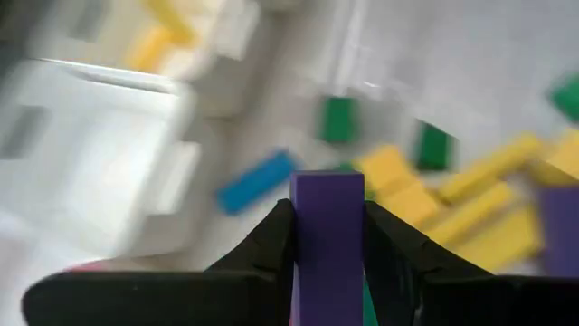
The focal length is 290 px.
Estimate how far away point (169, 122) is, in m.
0.206
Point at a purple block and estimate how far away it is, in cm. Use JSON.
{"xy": [327, 191], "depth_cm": 9.3}
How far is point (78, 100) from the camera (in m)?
0.315
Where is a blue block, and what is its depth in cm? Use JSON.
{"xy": [272, 171], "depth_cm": 25.1}
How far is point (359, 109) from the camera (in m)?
0.264
